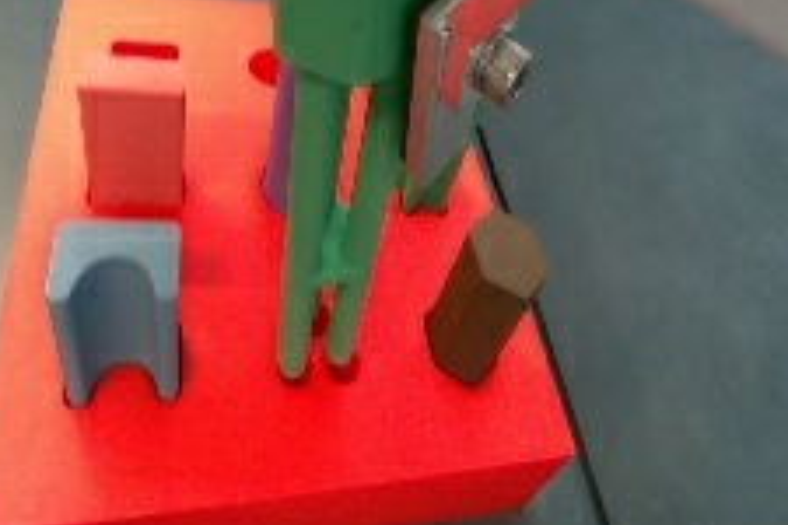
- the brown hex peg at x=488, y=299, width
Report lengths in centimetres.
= 3.0
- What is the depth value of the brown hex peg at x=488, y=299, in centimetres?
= 20.6
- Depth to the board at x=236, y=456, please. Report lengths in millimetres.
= 198
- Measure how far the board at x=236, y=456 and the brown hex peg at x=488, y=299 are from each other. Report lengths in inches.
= 4.1
